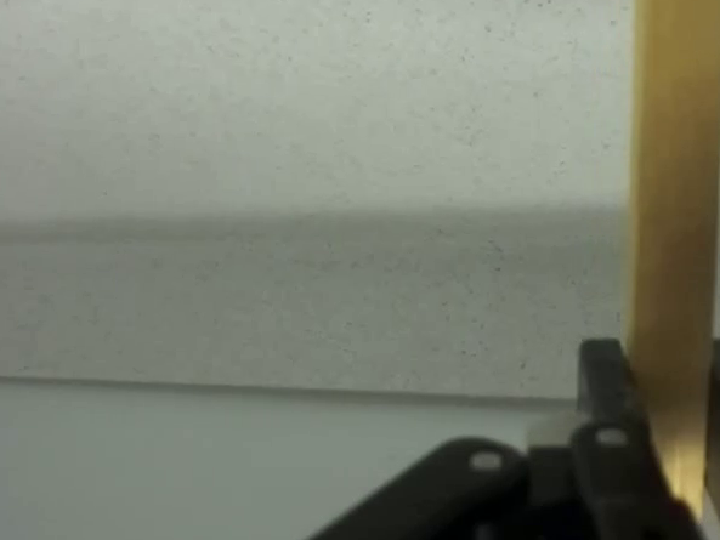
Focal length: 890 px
Along the camera's viewing axis, the point at (115, 419) is 62.3 cm out.
Along the camera's viewing axis, the point at (670, 371) is 14.5 cm out.
Along the camera's viewing axis, the point at (536, 334) is 50.6 cm out.
